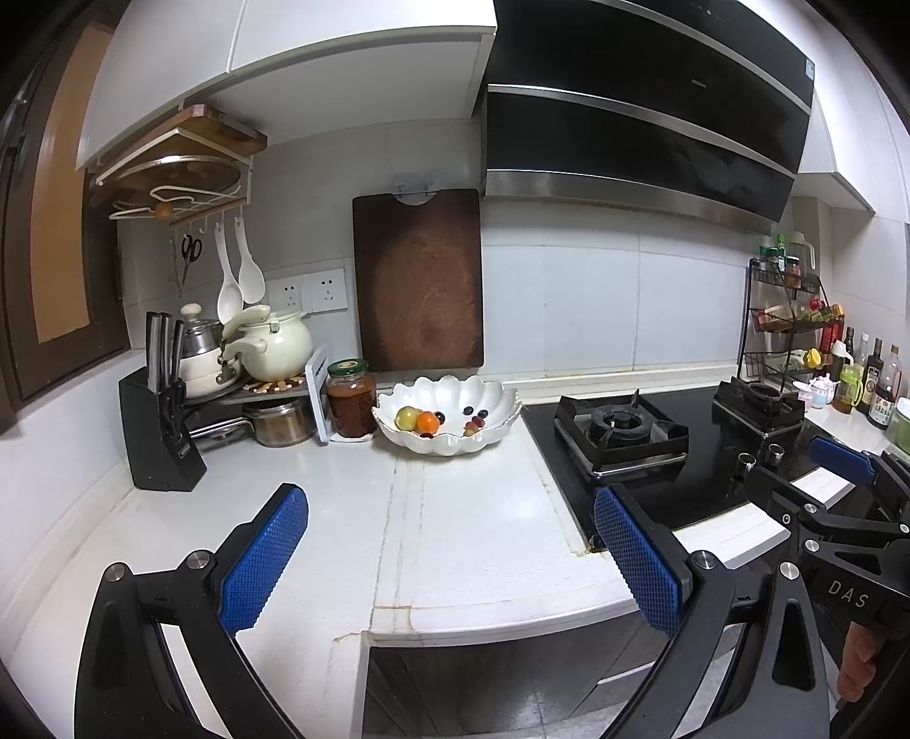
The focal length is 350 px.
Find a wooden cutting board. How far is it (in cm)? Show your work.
Location: (418, 282)
Opposite edges: (355, 283), (482, 278)
Size in the image = √((482 − 355)² + (283 − 278)²) = 127 px
Physical size ≈ 27.1 cm
Distance from the camera = focal length × physical size ÷ size in the image = 350 × 27.1 ÷ 127 = 74.7 cm
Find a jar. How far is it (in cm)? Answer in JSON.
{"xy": [351, 398], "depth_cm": 65.6}
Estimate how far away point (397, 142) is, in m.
0.621
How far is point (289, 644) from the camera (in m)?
0.262
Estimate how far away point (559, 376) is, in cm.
83.7
